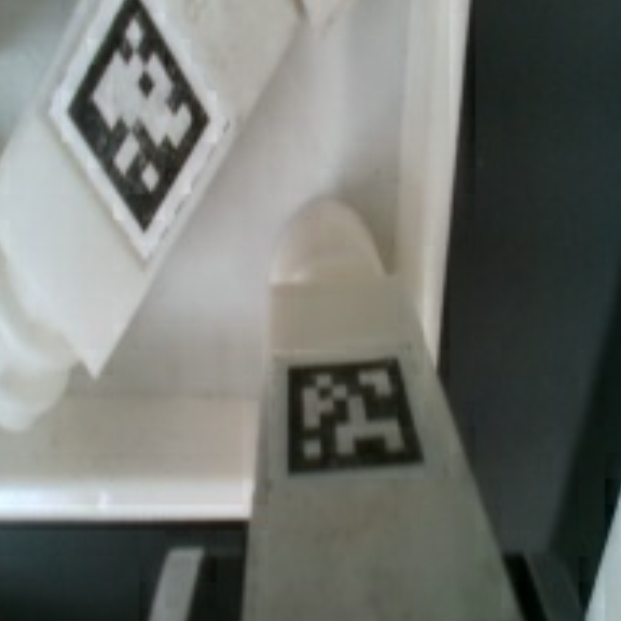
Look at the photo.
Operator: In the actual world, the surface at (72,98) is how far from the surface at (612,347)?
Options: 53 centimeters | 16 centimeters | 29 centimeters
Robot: 16 centimeters
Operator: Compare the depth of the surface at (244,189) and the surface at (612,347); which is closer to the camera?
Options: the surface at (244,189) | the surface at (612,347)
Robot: the surface at (244,189)
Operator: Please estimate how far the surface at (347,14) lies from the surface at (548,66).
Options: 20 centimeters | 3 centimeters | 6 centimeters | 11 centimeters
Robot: 6 centimeters
